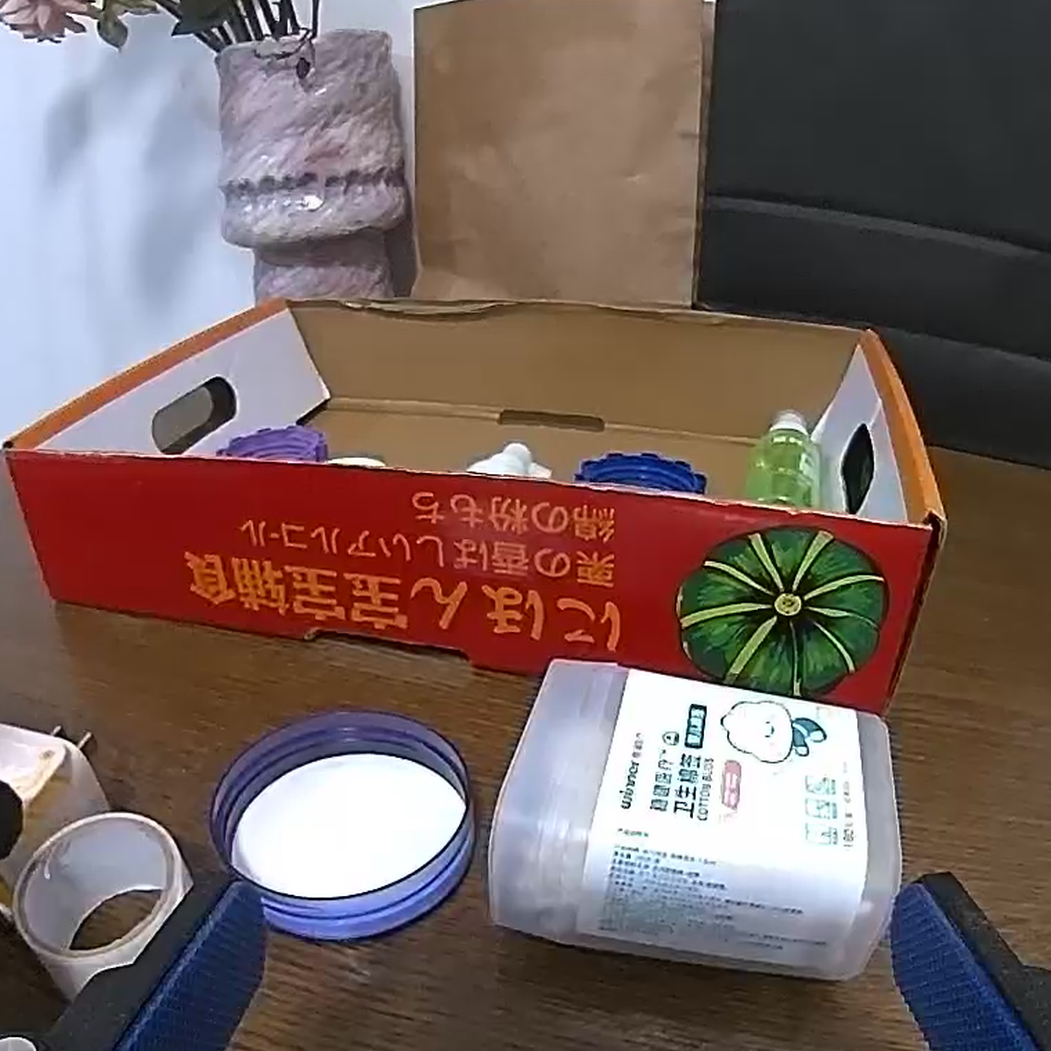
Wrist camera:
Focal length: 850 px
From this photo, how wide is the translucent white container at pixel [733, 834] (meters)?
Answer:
Around 0.082 m, I'd say.
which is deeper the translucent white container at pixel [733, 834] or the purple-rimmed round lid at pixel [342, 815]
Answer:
The purple-rimmed round lid lies farther out.
